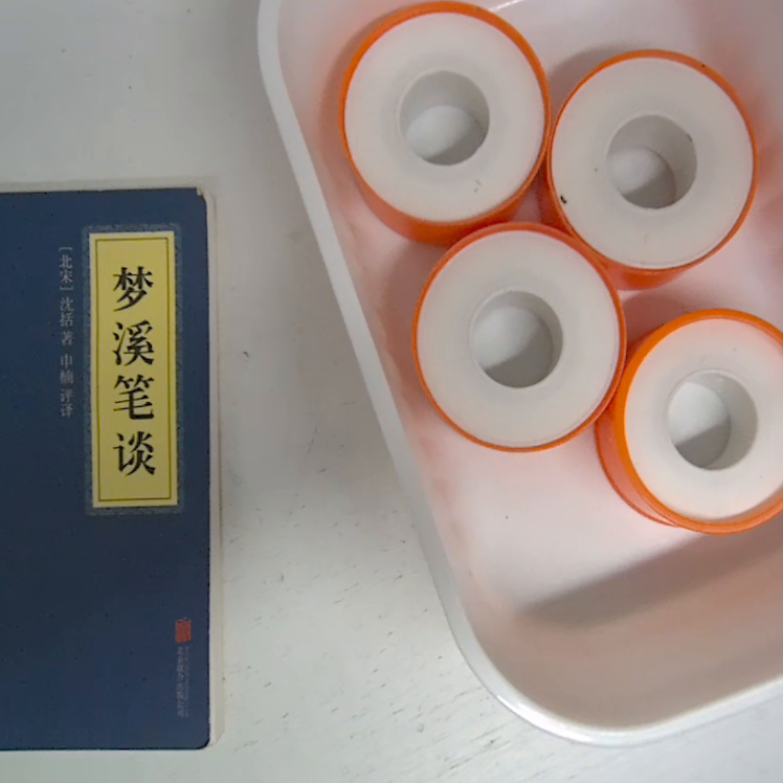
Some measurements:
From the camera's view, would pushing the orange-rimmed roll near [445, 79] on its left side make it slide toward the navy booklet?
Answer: no
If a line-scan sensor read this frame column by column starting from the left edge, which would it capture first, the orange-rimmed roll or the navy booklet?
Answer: the navy booklet
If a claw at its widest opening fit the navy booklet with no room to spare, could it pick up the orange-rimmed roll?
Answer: yes
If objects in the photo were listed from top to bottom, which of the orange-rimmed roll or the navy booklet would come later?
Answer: the navy booklet
